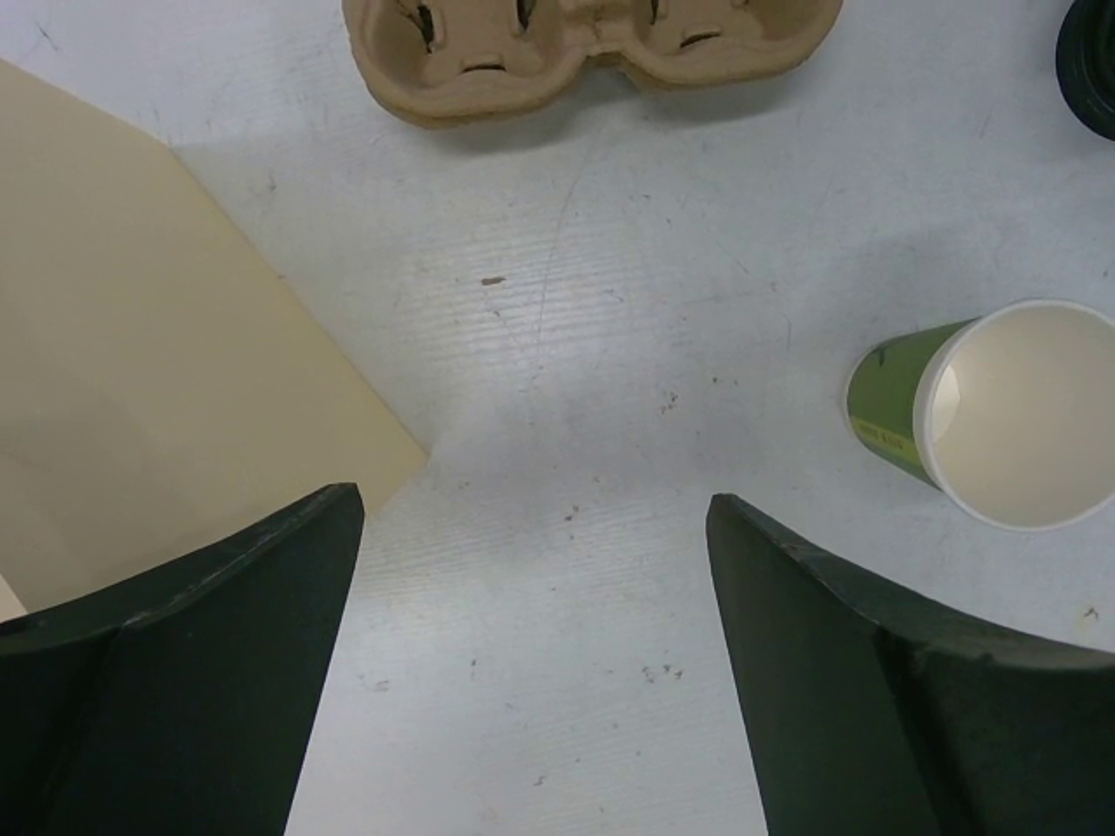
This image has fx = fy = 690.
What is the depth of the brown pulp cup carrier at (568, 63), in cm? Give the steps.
True size ≈ 18.8 cm
Edges: (358, 63), (798, 63)
Apparent size = 798 − 358 = 440 px
Depth = focal length × true size ÷ apparent size = 690 × 18.8 ÷ 440 = 29.5 cm
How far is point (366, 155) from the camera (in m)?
0.352
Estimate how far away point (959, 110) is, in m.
0.348
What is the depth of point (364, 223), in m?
0.356
